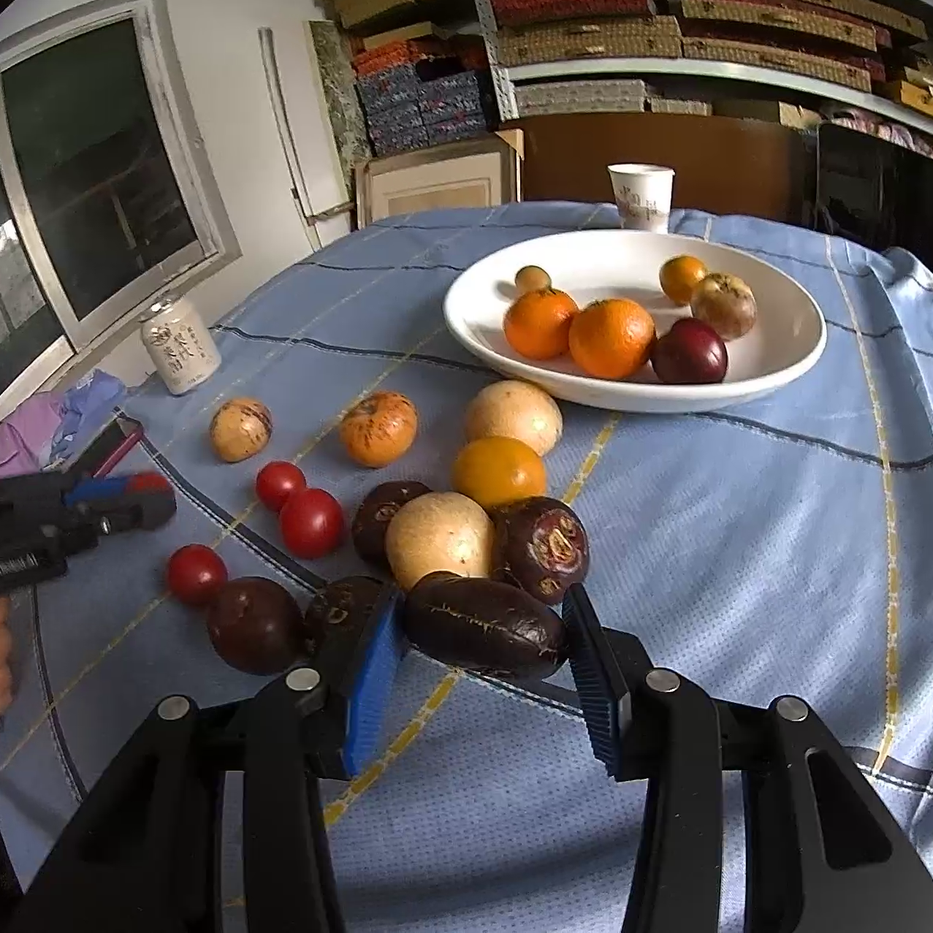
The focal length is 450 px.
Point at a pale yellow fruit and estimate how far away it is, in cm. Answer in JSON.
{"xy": [508, 410], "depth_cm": 20.3}
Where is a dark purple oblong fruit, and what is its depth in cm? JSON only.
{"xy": [691, 353], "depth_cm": 20.1}
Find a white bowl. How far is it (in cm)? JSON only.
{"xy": [593, 264], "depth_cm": 35.1}
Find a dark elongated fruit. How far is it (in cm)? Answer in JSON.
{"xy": [480, 624], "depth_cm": 9.8}
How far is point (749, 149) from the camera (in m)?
0.793
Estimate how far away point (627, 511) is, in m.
0.190
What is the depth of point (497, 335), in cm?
28.9
